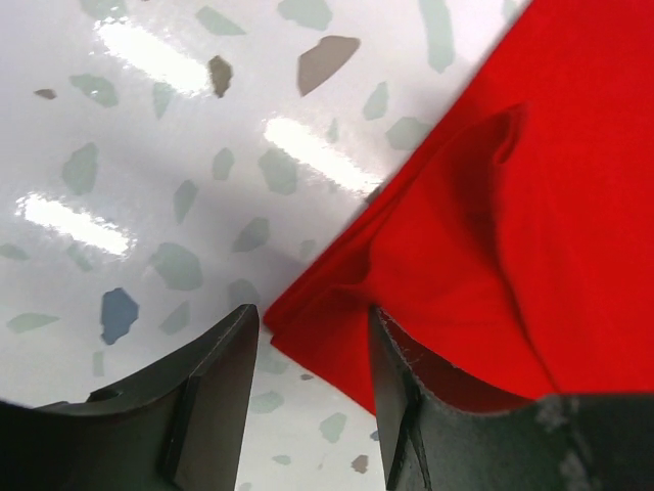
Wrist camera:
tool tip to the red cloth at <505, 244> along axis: 3cm.
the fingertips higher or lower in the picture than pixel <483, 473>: Higher.
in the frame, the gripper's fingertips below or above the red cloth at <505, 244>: Below.
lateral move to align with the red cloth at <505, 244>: Right 8cm.
